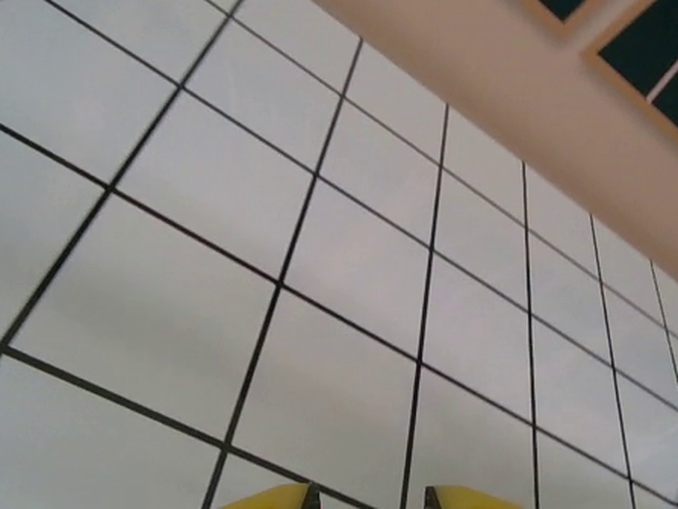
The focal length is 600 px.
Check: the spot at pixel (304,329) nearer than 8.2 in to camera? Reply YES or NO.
NO
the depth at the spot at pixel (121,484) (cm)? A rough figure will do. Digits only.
23
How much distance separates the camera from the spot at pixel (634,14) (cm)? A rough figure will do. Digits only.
51
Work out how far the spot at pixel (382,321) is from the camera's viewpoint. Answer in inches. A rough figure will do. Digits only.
14
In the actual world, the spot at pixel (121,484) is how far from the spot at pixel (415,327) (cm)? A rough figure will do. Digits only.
20
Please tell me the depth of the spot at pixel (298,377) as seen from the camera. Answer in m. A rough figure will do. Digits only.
0.31
